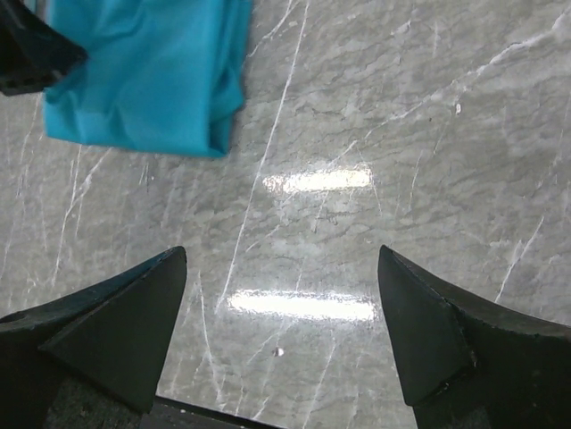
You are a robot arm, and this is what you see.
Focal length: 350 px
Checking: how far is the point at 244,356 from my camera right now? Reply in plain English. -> Depth: 353 mm.
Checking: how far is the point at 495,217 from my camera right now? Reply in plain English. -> Depth: 258 mm.
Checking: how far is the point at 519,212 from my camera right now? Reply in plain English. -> Depth: 251 mm.
